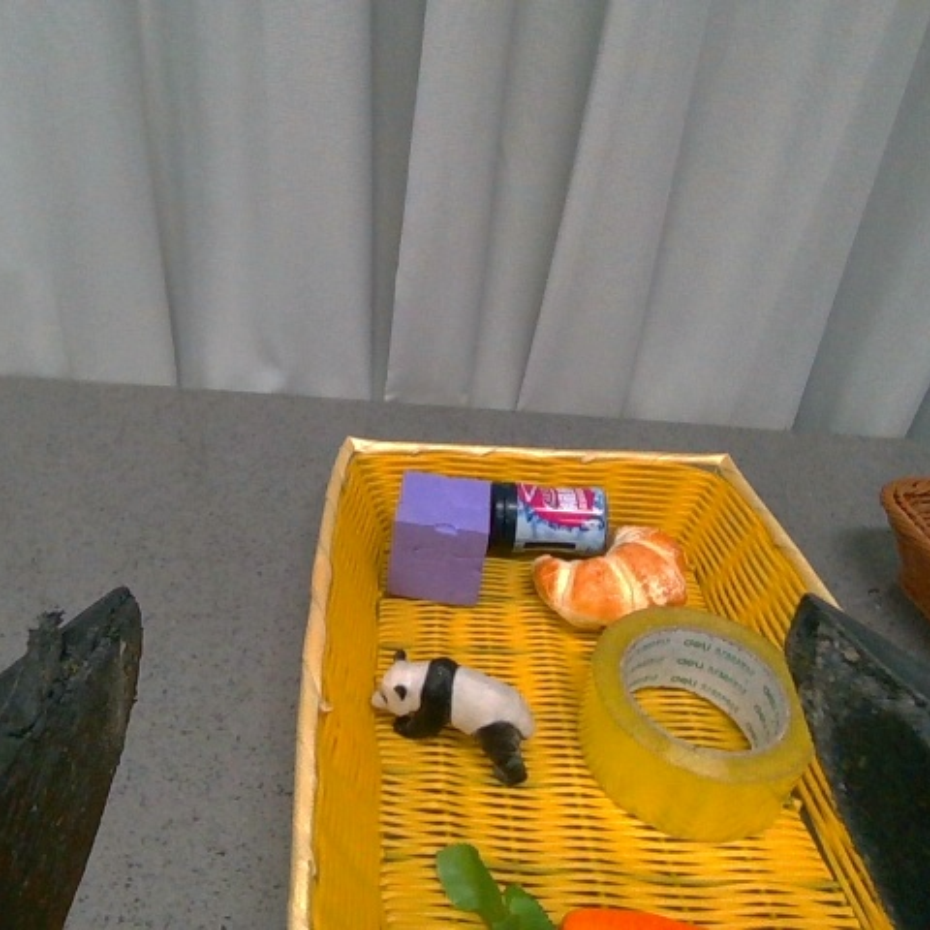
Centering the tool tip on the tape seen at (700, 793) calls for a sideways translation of 13.3 centimetres to the right.
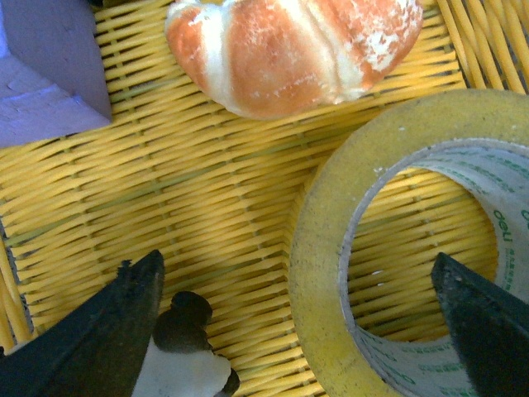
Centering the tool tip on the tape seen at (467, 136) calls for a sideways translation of 4.9 centimetres to the right.
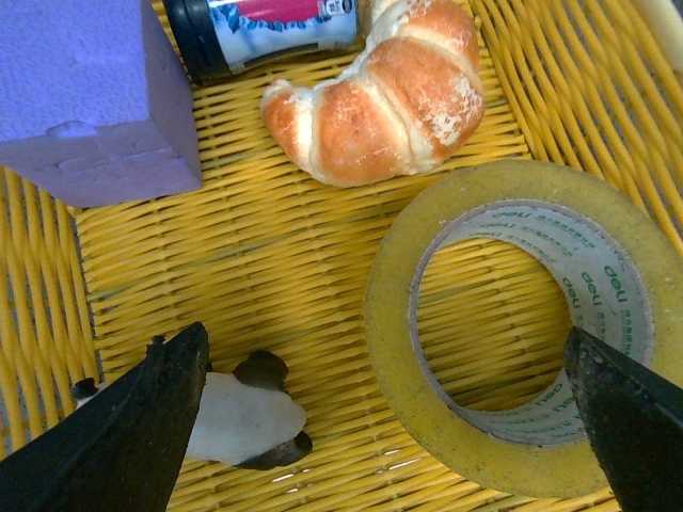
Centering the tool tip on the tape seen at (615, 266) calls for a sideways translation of 8.7 centimetres to the right.
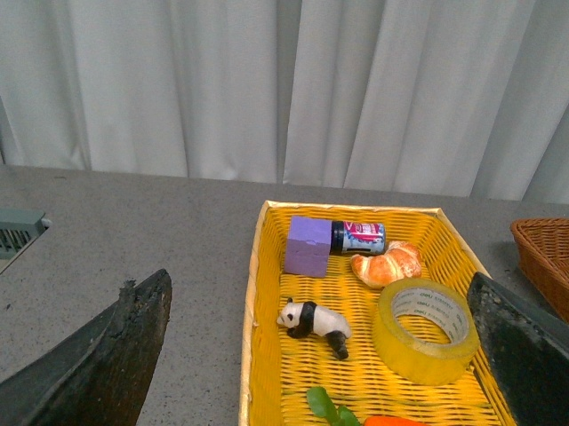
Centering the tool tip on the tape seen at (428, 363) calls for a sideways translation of 13.3 centimetres to the right.
